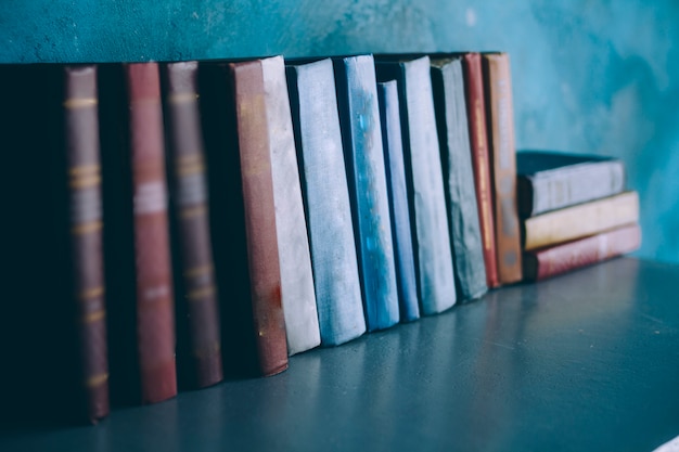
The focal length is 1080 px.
please estimate depth for the gray book at (290,215)
A. 361 mm
B. 729 mm
C. 1470 mm
Answer: B
What is the distance between the camera and the book at (191,231)?
A. 264 mm
B. 424 mm
C. 682 mm
D. 1096 mm
Answer: C
Say the depth of the teal book at (327,202).
A. 383 mm
B. 197 mm
C. 1448 mm
D. 745 mm
Answer: D
Ranking the spot at (335,28) and the brown leather book at (86,231) by distance from the camera, which comes out farther?
A. the brown leather book at (86,231)
B. the spot at (335,28)
Answer: B
Tell me the distance from the viewpoint to the spot at (93,333).
A. 925 mm
B. 320 mm
C. 649 mm
D. 456 mm
Answer: C
